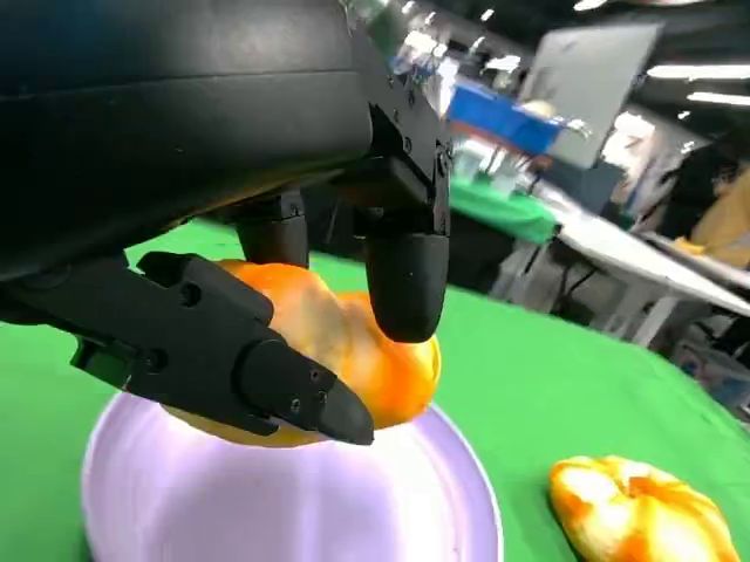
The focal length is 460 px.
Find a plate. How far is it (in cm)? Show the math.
Pixel: (172, 492)
Edges: (82, 477), (485, 477)
Apparent span = 485 - 82 = 403 px
Real span ~ 19.3 cm
Distance from the camera = focal length * real span / apparent span = 460 * 19.3 / 403 = 22.0 cm
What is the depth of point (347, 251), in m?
0.91
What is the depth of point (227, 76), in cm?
6.3
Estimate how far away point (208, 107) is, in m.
0.06
